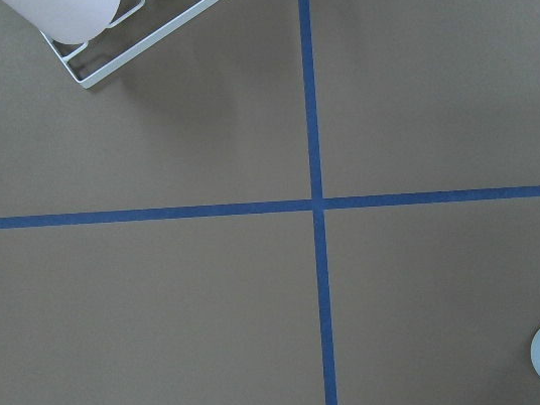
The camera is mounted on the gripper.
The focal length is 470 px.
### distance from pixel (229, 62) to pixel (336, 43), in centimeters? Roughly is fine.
About 10 cm apart.

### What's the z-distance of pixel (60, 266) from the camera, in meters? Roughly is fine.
Close to 0.42 m.

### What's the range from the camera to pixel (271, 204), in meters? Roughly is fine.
Depth: 0.42 m.

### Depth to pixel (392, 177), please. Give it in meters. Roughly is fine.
0.42 m, roughly.

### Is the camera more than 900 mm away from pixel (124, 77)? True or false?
False

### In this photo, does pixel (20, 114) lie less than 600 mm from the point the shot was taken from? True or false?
True

